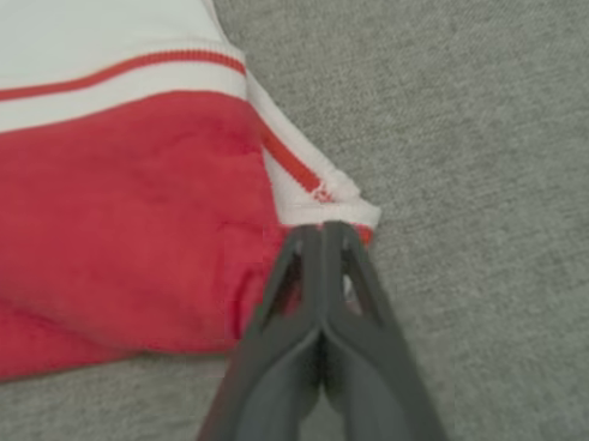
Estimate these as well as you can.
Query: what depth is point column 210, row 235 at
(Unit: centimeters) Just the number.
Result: 11.3
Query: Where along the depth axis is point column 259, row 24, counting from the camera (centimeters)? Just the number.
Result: 14.5
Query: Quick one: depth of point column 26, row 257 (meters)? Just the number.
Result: 0.115
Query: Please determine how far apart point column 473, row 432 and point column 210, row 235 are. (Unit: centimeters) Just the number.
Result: 5.7
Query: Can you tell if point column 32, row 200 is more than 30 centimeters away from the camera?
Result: Nope.
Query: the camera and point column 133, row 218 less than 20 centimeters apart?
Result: Yep.
